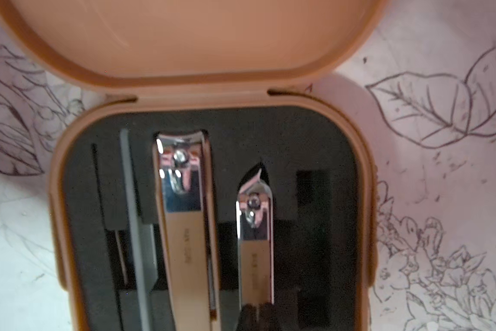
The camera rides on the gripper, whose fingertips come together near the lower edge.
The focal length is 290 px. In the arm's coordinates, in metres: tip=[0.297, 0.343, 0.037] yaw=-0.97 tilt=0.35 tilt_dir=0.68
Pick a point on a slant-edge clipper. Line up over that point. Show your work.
Slant-edge clipper: at (254, 234)
Where the gripper would land: (260, 279)
Offset right in the image ≈ -0.001 m
Offset up in the image ≈ 0.025 m
Image right, in the arm's axes = (cos(yaw), sin(yaw)) = (cos(-0.97), sin(-0.97)) = (0.565, -0.825)
Image up, in the arm's axes = (-sin(yaw), cos(yaw)) = (0.825, 0.565)
Move = offset right * image right + offset up * image up = -0.001 * (0.565, -0.825) + 0.025 * (0.825, 0.565) = (0.020, 0.015) m
Goal = tip + move = (0.297, 0.343) + (0.020, 0.015) = (0.317, 0.358) m
Distance to move = sqrt(0.020^2 + 0.015^2) = 0.025 m
Lined up before the move (within 0.02 m)? 0.025 >= 0.02, so no
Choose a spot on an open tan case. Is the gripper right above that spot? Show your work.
Open tan case: at (55, 215)
Where the gripper would land: (260, 279)
Offset right in the image ≈ -0.068 m
Offset up in the image ≈ 0.031 m
Image right, in the arm's axes = (cos(yaw), sin(yaw)) = (cos(-0.97), sin(-0.97)) = (0.565, -0.825)
Image up, in the arm's axes = (-sin(yaw), cos(yaw)) = (0.825, 0.565)
Move = offset right * image right + offset up * image up = -0.068 * (0.565, -0.825) + 0.031 * (0.825, 0.565) = (-0.013, 0.074) m
Goal = tip + move = (0.297, 0.343) + (-0.013, 0.074) = (0.284, 0.417) m
Distance to move = sqrt((-0.013)^2 + 0.074^2) = 0.075 m
Lined up (within 0.02 m)? 0.075 >= 0.02, so no
